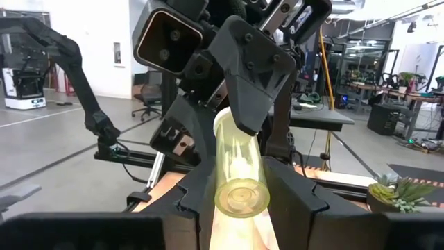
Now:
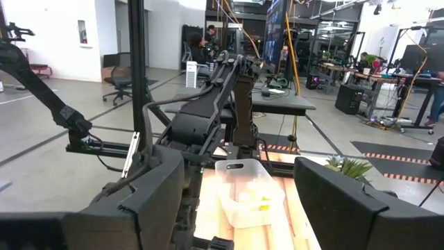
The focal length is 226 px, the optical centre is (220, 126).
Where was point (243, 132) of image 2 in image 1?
[279, 139]
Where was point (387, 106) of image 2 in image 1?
[428, 128]
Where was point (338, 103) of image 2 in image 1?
[370, 123]
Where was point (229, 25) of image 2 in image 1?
hidden
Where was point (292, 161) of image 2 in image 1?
[331, 179]
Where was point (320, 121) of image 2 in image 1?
[352, 141]
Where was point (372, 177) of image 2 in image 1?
hidden
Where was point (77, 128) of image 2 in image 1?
[105, 135]
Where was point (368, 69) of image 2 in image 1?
[404, 88]
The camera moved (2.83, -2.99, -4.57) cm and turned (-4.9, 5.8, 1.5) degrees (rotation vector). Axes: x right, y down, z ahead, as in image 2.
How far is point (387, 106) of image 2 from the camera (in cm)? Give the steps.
Same point in image 1: (428, 128)
Lens distortion: small
Corrected for the turn = (428, 128) rotated by (4.9, -5.8, -1.5) degrees = (390, 104)
Shift in x = 390 - 387 = 3 px, too small to triangulate
Depth ≈ 446.6 cm
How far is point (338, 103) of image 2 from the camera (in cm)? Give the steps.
Same point in image 1: (370, 123)
Lens distortion: small
Corrected for the turn = (370, 123) rotated by (4.9, -5.8, -1.5) degrees = (339, 101)
Shift in y = 101 - 103 = -2 px, too small to triangulate
Depth ≈ 484.4 cm
